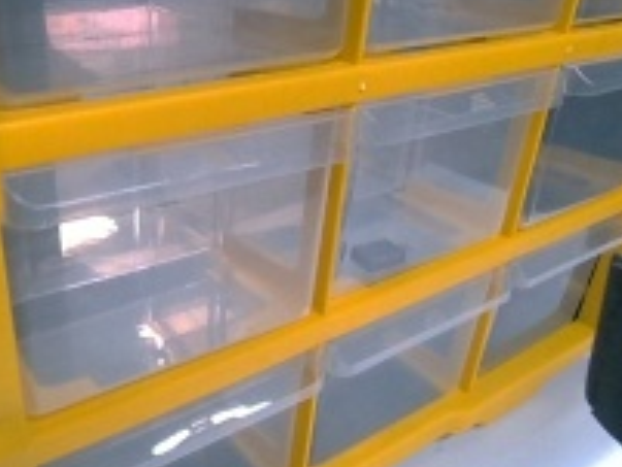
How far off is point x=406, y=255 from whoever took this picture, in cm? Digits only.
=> 29.3
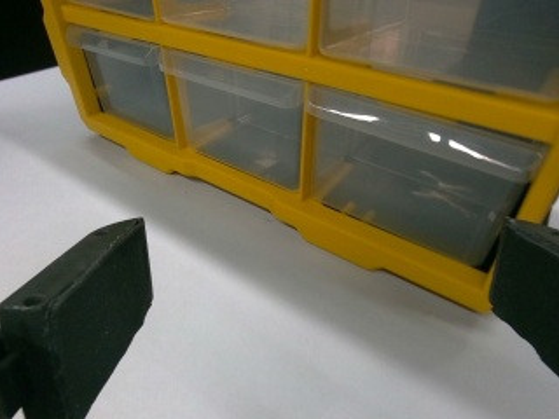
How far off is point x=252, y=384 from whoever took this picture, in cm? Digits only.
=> 18.3
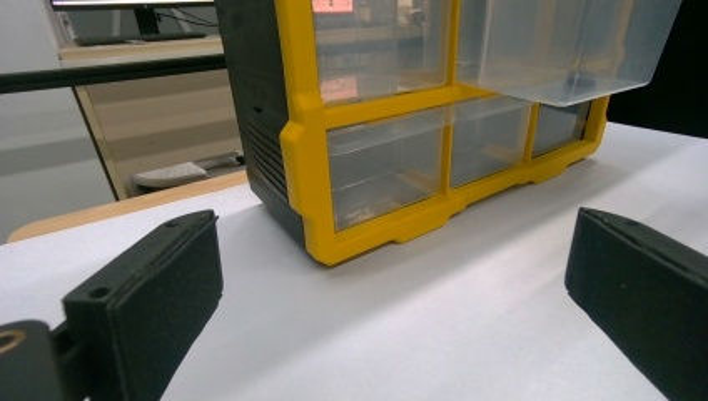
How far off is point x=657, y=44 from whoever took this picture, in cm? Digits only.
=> 26.3
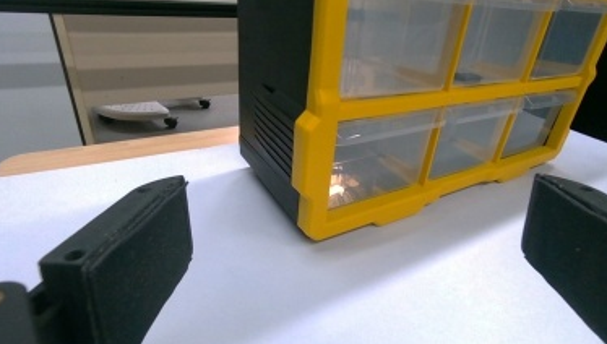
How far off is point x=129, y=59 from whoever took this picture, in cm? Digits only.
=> 129.4
